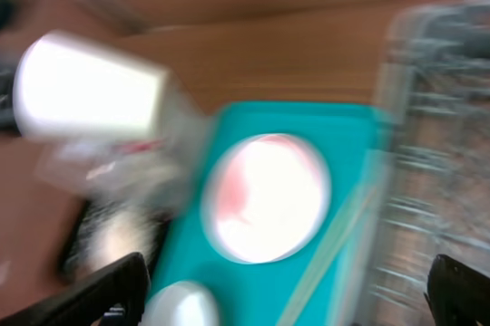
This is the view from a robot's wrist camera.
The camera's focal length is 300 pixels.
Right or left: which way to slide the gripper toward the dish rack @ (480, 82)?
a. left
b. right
b
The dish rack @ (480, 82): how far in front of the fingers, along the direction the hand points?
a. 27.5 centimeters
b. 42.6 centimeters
a
